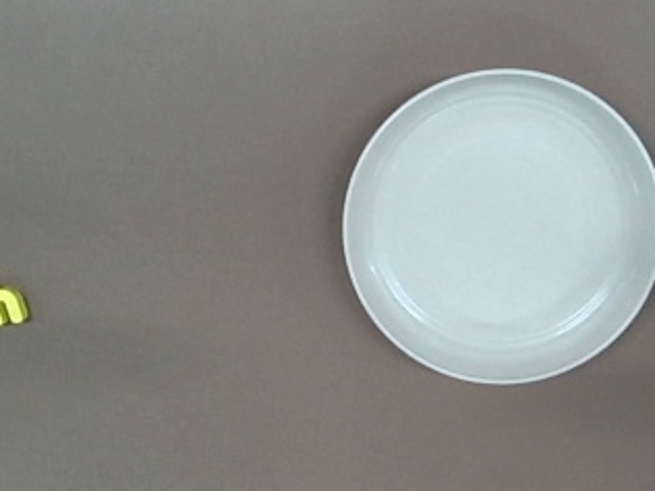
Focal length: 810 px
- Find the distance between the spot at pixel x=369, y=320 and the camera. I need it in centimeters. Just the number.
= 53.9
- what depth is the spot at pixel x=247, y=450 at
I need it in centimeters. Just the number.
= 57.6
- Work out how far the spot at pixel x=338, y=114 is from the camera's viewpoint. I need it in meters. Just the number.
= 0.511
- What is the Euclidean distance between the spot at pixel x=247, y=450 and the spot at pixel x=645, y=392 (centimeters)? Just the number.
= 28.0
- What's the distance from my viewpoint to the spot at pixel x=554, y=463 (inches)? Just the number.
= 21.2
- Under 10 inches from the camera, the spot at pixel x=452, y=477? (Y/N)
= N
